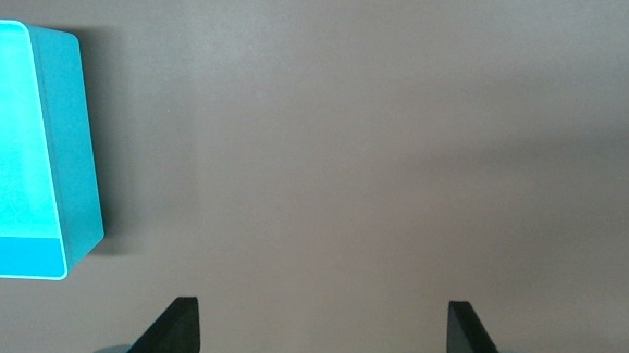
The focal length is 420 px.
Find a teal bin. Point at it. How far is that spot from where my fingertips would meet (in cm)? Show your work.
Where the fingertips would meet: at (324, 324), depth ≈ 16.4 cm
Teal bin: at (70, 219), depth ≈ 55.5 cm
Ahead = object depth - fingertip depth = 55.5 - 16.4 = 39.1 cm
Right of the fingertips ≈ -36.2 cm
Down from the fingertips ≈ 1.0 cm
Total distance = √(ahead² + right² + down²) = √(39.1² + (-36.2)² + 1.0²) = 53.3 cm
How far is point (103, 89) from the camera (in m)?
0.580
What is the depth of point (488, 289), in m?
0.643
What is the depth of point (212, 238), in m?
0.630
